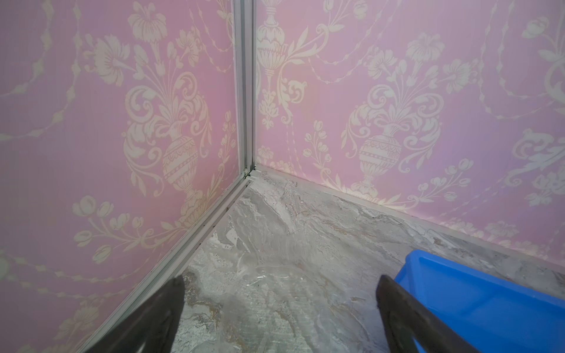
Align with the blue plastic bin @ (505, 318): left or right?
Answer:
Right
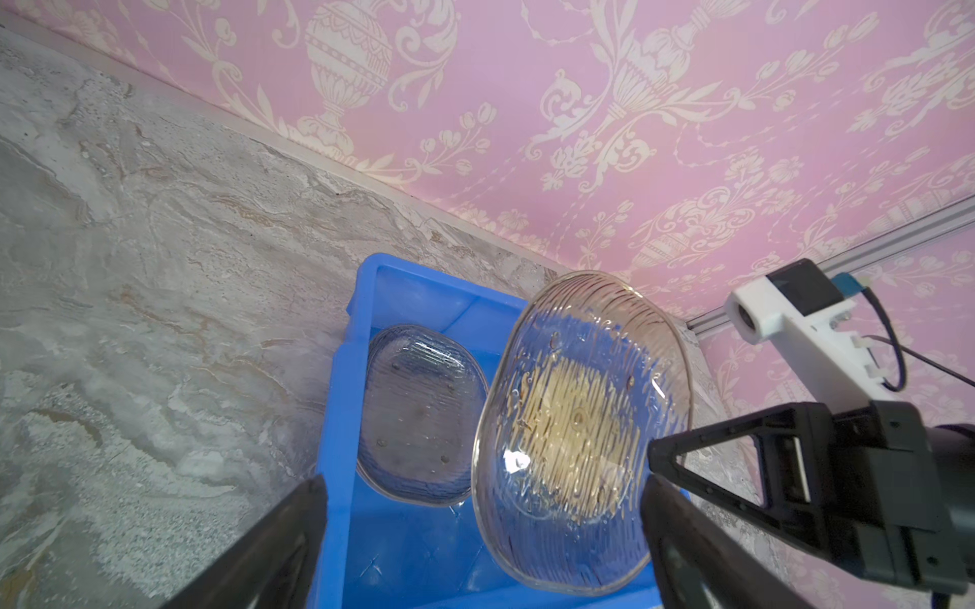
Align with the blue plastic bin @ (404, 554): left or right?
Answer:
Left
